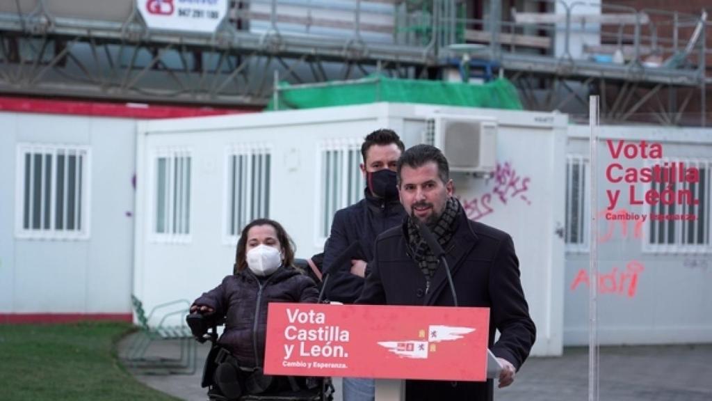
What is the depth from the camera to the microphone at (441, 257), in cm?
482.8
